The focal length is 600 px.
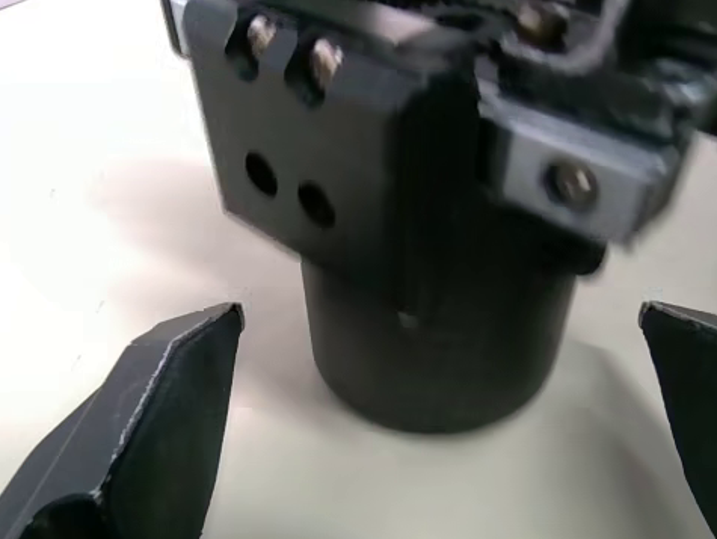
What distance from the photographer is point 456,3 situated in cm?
8.3

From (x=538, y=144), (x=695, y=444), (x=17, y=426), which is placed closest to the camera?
(x=538, y=144)

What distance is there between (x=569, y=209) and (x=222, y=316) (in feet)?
0.182

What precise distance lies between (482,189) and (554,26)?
0.73 inches

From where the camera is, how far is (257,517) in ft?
0.296

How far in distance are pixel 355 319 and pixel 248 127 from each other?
3.1cm

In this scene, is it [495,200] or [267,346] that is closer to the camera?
[495,200]

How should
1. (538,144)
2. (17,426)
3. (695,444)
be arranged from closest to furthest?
(538,144) → (695,444) → (17,426)

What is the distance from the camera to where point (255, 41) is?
66 millimetres

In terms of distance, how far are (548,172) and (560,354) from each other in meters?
0.061

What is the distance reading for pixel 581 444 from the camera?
9.5 cm

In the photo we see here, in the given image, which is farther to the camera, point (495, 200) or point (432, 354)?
point (432, 354)

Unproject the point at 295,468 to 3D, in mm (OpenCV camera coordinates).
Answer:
(-10, 33, 97)

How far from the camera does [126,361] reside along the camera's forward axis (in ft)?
0.241

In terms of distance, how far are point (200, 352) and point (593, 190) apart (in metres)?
0.055

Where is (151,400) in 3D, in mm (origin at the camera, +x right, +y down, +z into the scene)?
(-23, 15, 67)

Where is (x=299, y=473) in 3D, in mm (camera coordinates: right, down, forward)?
(-10, 33, 96)

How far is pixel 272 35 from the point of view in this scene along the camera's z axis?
63mm

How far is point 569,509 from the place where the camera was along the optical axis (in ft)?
0.286

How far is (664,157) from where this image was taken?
0.053 metres

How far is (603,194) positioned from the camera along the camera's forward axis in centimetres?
5.6

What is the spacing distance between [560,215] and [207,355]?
0.053m

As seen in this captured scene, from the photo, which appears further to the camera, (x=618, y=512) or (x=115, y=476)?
(x=618, y=512)
